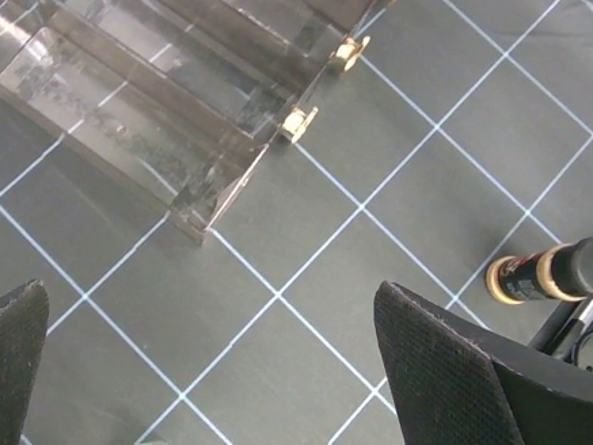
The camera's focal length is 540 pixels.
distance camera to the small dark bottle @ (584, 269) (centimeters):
34.5
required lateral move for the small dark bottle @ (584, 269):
right
